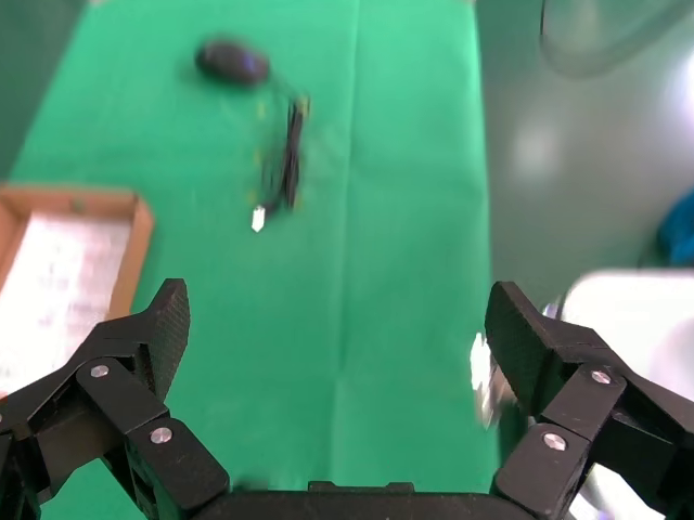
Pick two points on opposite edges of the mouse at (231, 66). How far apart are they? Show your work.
True size ≈ 5.1 cm
Opposite edges: (225, 82), (241, 44)
Apparent size = sqrt((241 - 225)^2 + (82 - 44)^2) = 41 px
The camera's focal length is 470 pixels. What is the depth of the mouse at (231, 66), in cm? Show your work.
Distance from the camera = focal length * true size / apparent size = 470 * 5.1 / 41 = 58.5 cm
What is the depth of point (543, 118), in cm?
54.7
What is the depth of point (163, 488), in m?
0.076
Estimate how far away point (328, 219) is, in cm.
51.1
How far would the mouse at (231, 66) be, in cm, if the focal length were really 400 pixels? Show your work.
Distance from the camera = focal length * true size / apparent size = 400 * 5.1 / 41 = 49.8 cm
